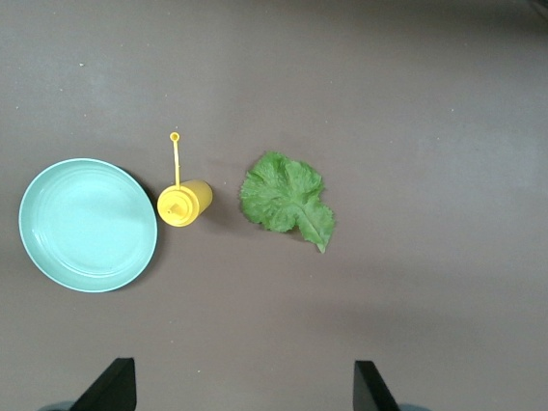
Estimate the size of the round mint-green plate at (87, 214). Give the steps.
Real span ≈ 19.9 cm
Edge pixels: (19, 225), (156, 225)
Span in pixels = 156 - 19 = 137 px
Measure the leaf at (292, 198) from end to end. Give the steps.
Real span ≈ 14.0 cm
Edge pixels: (245, 179), (333, 215)
Span in pixels = sqrt((333 - 245)^2 + (215 - 179)^2) = 95 px
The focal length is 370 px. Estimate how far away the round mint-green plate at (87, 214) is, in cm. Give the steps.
Depth = focal length * real span / span in pixels = 370 * 19.9 / 137 = 53.7 cm
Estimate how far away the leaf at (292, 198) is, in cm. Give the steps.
Depth = focal length * real span / span in pixels = 370 * 14.0 / 95 = 54.5 cm
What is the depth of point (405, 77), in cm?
53.5
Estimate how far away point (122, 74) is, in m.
0.529
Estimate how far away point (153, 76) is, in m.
0.530
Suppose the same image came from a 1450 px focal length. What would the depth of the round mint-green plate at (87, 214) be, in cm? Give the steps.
Depth = focal length * real span / span in pixels = 1450 * 19.9 / 137 = 210.6 cm
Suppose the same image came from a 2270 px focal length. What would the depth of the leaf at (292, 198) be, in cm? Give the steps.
Depth = focal length * real span / span in pixels = 2270 * 14.0 / 95 = 334.5 cm
